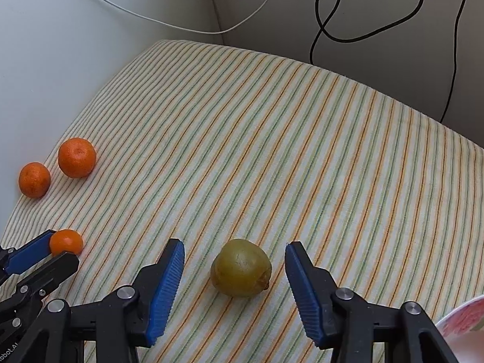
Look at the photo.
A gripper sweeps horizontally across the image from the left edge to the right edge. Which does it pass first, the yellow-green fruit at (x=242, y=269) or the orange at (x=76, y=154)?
the orange

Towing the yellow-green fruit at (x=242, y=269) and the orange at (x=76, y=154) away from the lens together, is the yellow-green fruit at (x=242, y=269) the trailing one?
yes

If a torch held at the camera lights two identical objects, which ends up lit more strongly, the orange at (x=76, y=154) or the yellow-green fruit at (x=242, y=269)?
the yellow-green fruit

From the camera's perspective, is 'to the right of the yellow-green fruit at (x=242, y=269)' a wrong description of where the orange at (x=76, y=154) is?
yes

